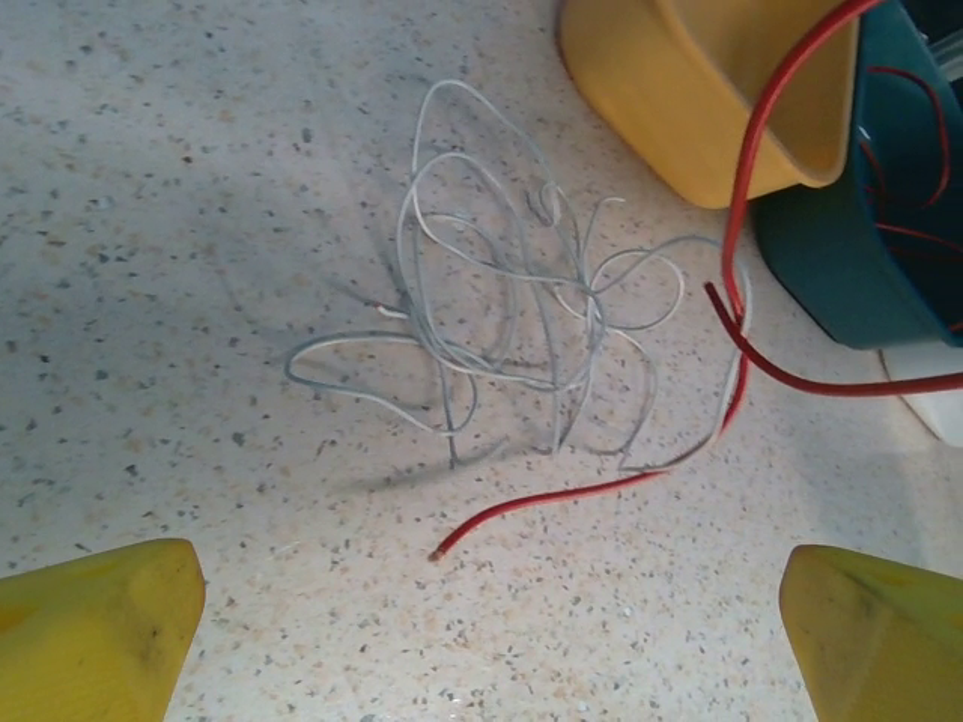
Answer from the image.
Query: Does the teal bin located at (880, 289) need to move down or up in the image so that it reaches the yellow tray located at (673, 71)?
Result: Up.
Query: To withdraw sideways from the yellow tray located at (673, 71), should the gripper move to the left or to the right?
Result: Left.
Query: Compared with the yellow tray located at (673, 71), which side is the teal bin located at (880, 289) on in the image, left or right?
Result: Right.
Query: fingertips past the teal bin located at (880, 289) after moving the gripper 20 centimeters forward?
Result: No.
